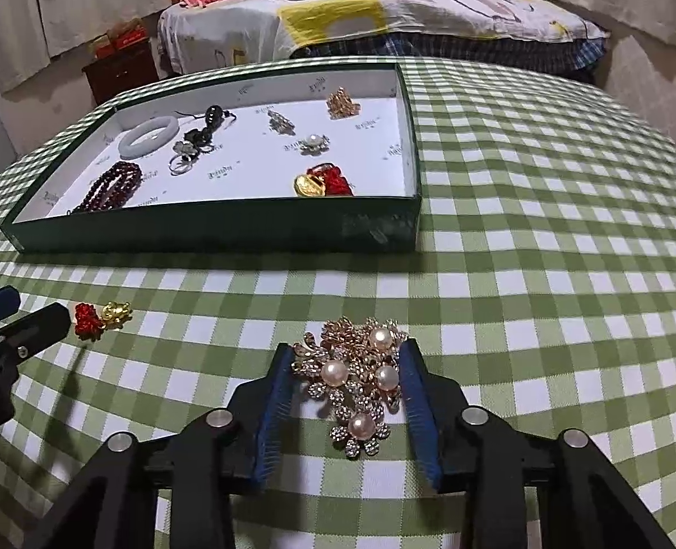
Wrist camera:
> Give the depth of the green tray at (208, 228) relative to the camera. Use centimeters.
16.7 cm.
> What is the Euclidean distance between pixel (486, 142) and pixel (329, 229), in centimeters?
16.2 cm.
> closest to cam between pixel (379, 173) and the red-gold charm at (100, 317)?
The red-gold charm at (100, 317).
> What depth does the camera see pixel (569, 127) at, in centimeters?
25.8 cm.
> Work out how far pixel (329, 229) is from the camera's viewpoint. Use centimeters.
16.2 cm.
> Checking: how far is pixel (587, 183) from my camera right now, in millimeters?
200 mm.
